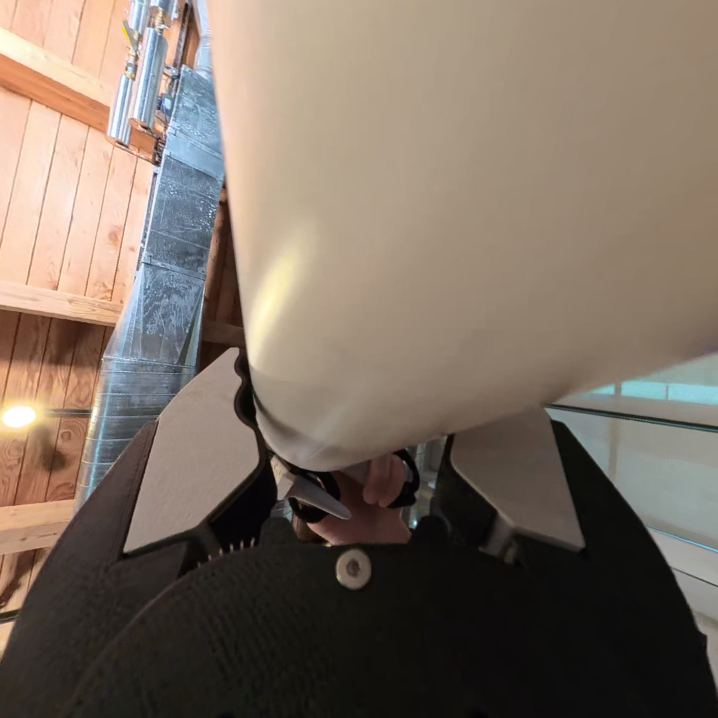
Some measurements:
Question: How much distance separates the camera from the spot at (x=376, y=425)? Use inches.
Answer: 3.0 in.

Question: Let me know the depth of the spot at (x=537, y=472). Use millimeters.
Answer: 71 mm.

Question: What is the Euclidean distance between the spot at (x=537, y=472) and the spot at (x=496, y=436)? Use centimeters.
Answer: 1.2 cm.

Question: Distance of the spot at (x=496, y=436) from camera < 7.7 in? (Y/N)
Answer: Y.

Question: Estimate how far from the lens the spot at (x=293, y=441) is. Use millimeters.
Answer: 107 mm.

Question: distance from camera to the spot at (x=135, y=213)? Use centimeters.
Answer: 207.3 cm.

